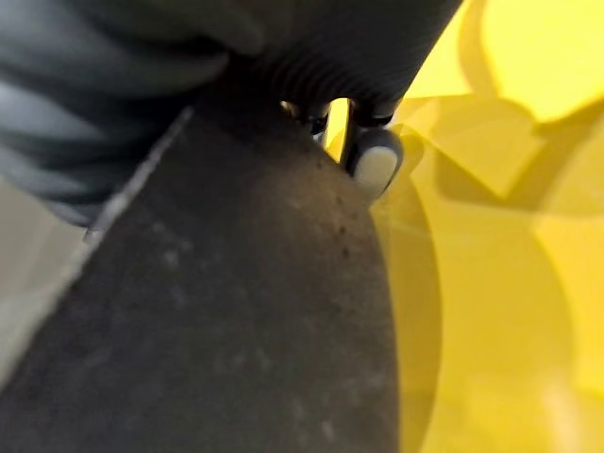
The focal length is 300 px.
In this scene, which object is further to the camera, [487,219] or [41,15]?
[487,219]

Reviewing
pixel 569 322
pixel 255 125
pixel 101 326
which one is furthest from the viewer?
pixel 569 322

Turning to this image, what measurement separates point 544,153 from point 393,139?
0.262ft

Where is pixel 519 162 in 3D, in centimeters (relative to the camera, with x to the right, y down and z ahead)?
(10.2, -3.5, 13.2)

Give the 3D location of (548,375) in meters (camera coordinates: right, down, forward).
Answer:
(0.097, 0.050, 0.110)

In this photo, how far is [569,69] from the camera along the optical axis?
12.4cm

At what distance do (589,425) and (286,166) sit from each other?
0.444 ft

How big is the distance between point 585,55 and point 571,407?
0.139 m

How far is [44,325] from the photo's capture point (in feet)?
0.100

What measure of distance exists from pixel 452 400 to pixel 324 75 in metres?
0.140

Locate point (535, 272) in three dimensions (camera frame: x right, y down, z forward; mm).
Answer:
(99, 13, 120)

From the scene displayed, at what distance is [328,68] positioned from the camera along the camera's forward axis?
0.225ft

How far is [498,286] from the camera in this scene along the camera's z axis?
127 millimetres

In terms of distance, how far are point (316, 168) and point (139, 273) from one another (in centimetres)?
4.5

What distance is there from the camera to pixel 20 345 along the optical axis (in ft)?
0.095

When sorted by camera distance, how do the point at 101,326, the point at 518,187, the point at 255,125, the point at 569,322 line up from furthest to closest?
the point at 518,187, the point at 569,322, the point at 255,125, the point at 101,326

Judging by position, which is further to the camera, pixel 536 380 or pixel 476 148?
pixel 476 148

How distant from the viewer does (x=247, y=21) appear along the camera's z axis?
4.9 cm

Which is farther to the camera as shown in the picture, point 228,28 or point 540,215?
point 540,215

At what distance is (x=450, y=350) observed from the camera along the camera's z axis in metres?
0.135

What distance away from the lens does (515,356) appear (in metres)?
0.118

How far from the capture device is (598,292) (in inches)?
4.15
